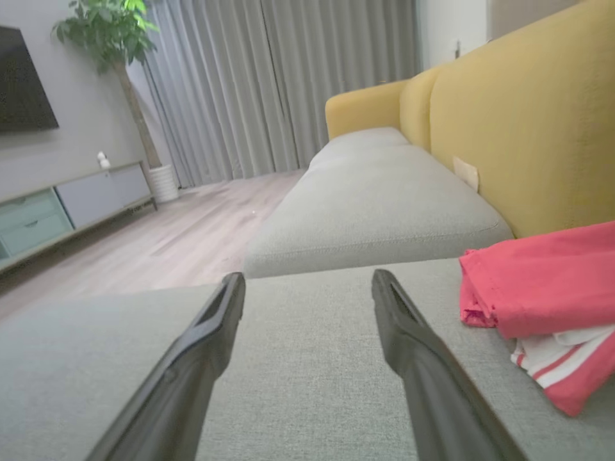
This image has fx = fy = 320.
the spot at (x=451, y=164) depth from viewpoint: 111cm
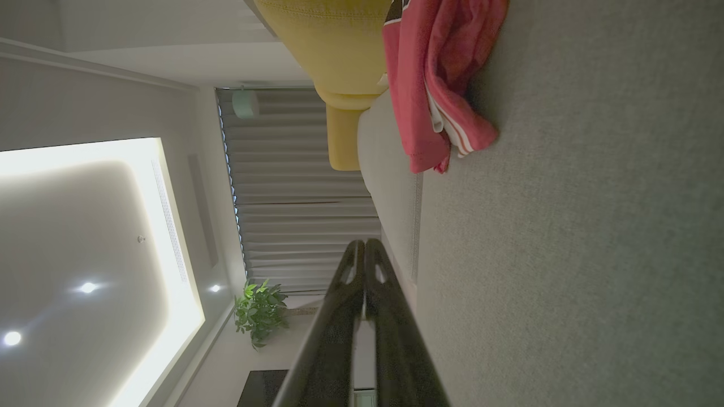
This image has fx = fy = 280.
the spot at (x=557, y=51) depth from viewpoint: 14cm
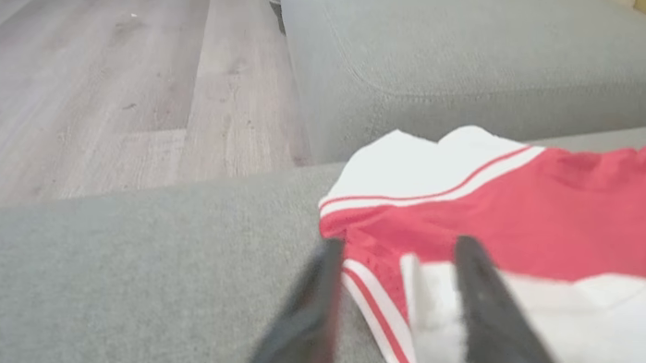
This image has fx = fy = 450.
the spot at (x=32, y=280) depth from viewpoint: 23cm
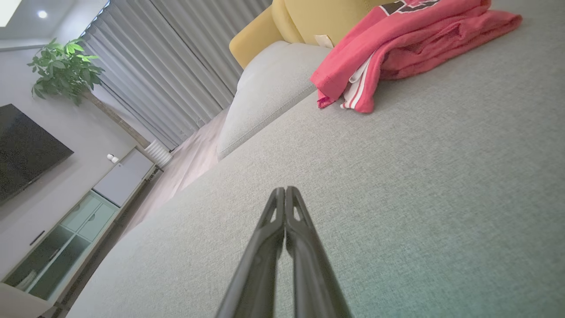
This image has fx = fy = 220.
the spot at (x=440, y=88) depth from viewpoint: 22cm
